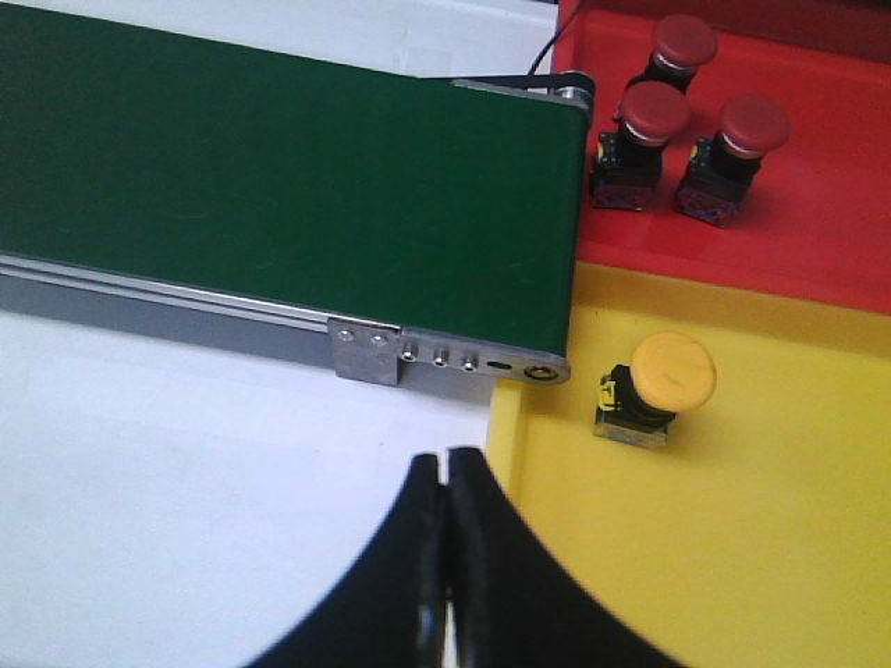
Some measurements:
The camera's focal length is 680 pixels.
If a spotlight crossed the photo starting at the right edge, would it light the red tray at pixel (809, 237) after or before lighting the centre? before
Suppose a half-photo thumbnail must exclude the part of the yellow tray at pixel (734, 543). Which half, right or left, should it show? left
